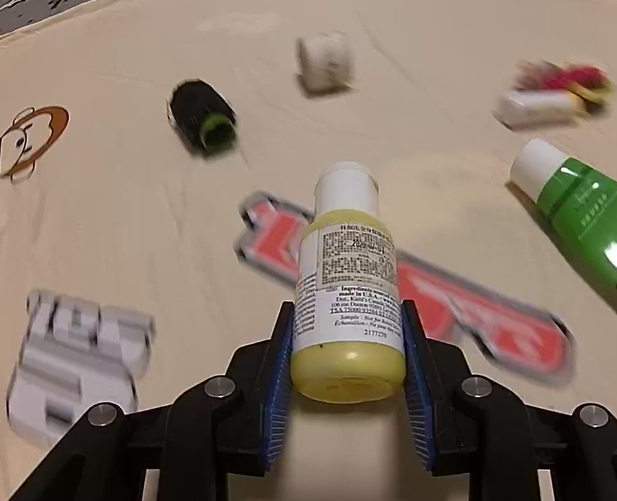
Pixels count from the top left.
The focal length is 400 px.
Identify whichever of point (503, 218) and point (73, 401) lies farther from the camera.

point (503, 218)

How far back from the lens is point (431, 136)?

7.7 inches

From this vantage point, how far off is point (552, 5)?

13.0 inches

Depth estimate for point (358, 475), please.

4.3 inches

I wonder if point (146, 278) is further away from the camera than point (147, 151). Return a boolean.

false

